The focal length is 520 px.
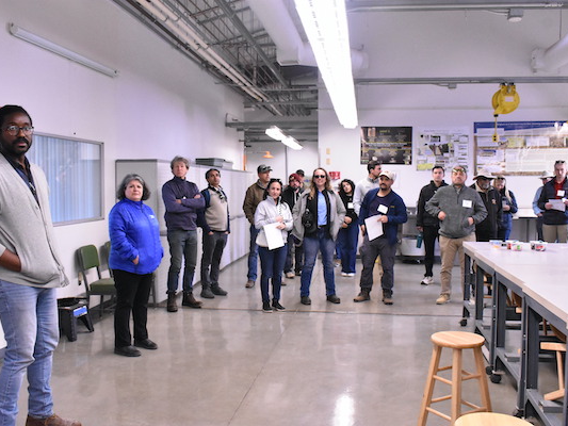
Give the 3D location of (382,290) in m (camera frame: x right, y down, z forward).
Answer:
(1.22, 0.96, 6.55)

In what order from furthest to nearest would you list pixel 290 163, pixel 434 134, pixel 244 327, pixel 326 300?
1. pixel 290 163
2. pixel 434 134
3. pixel 326 300
4. pixel 244 327

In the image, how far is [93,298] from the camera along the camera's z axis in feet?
17.9

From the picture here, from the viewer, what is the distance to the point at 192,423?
3001 mm

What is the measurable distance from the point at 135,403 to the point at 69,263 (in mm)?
2211

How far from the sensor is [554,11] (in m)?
8.82

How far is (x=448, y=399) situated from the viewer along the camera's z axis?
3.15 metres

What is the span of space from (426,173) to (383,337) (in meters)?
5.29

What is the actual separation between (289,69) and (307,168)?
17.1 feet

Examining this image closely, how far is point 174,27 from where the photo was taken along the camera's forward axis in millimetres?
5607

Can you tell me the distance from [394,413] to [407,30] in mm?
7680

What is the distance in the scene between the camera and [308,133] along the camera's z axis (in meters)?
15.4

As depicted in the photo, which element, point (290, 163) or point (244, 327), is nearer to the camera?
point (244, 327)

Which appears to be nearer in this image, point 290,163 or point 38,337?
point 38,337

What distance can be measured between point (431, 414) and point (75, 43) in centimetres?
452

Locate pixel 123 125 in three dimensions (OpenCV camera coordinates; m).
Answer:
(-1.91, -1.04, 6.22)

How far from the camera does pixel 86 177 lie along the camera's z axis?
541 cm

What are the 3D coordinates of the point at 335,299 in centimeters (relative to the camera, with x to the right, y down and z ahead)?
(58, 98, 594)

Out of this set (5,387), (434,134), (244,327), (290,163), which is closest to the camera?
(5,387)

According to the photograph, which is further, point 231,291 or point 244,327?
point 231,291

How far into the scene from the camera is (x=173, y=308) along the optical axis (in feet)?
18.2

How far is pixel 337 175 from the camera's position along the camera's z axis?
953cm

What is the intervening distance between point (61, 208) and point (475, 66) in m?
7.26
